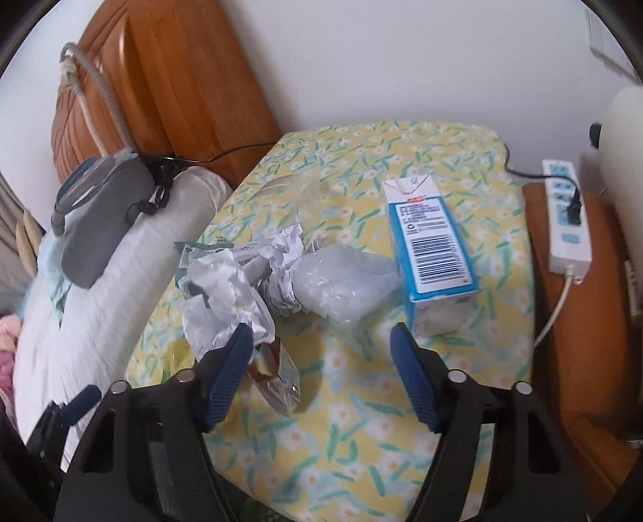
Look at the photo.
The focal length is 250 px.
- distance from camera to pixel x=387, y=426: 0.138 m.
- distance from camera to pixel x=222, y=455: 0.148 m.
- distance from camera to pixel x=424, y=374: 0.074 m.
